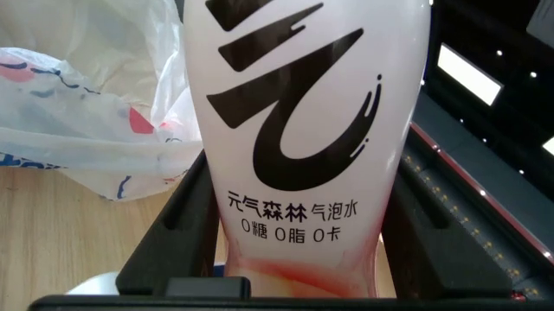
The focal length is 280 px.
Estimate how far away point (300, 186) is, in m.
0.070
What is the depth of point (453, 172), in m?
1.785
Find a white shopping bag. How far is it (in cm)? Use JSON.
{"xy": [78, 112], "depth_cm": 15.6}
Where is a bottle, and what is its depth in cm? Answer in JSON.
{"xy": [298, 130], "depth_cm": 6.4}
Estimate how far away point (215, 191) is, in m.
0.087
